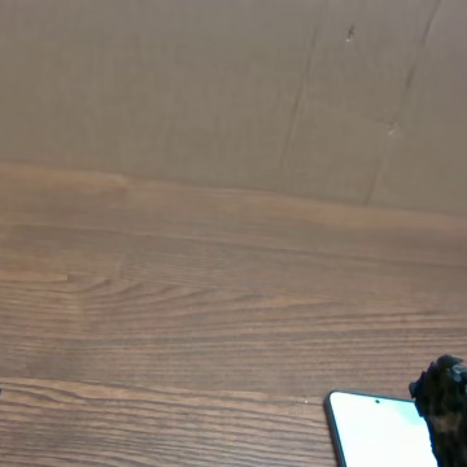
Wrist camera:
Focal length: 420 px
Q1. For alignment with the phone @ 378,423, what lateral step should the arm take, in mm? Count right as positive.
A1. 130

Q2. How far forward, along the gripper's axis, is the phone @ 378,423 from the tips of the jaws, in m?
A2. 0.134

